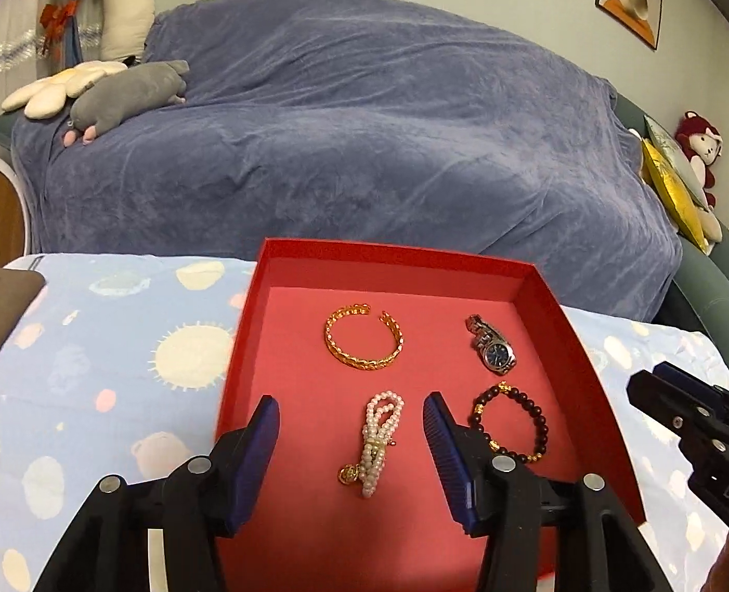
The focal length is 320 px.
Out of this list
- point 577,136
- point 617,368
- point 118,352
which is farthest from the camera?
point 577,136

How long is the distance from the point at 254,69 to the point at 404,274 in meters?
1.032

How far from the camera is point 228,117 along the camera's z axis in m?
0.692

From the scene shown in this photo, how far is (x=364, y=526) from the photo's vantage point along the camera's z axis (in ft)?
0.465

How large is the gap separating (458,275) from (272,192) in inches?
20.01

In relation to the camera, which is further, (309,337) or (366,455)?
(309,337)

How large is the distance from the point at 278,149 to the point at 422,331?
0.544m

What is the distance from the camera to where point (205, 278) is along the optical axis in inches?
10.35

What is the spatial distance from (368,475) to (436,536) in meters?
0.055

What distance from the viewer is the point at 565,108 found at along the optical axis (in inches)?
36.50

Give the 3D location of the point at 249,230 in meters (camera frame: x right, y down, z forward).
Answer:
(-0.259, -0.152, 0.690)

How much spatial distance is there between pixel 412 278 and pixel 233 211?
1.791 ft

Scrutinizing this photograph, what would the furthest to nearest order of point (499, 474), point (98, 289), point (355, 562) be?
point (98, 289) > point (355, 562) > point (499, 474)

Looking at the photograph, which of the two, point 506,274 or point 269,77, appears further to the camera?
point 269,77

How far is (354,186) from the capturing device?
65.0cm

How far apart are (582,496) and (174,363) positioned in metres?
0.238

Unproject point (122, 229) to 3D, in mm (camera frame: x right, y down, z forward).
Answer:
(-619, -188, 651)

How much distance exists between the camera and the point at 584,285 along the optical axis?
74.5 centimetres

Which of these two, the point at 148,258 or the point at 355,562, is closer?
the point at 355,562

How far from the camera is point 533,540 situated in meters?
0.045

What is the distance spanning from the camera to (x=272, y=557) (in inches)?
4.72

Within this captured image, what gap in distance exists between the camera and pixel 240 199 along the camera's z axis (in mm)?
653

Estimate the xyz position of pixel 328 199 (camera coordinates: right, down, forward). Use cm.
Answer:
(-7.4, -20.5, 66.0)
